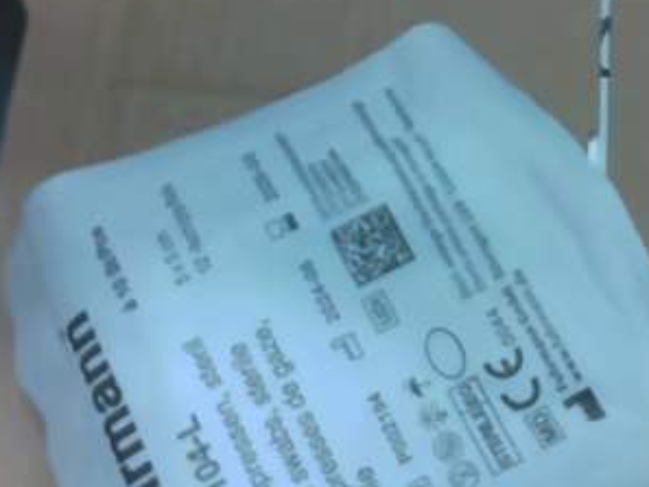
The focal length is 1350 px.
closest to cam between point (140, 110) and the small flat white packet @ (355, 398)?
The small flat white packet @ (355, 398) is closer to the camera.
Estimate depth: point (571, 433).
Its depth is about 16.2 cm.
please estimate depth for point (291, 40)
Around 21.5 cm.
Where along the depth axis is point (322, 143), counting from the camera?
Estimated at 17.8 cm.
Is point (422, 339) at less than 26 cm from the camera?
Yes
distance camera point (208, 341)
16.8 cm, roughly.
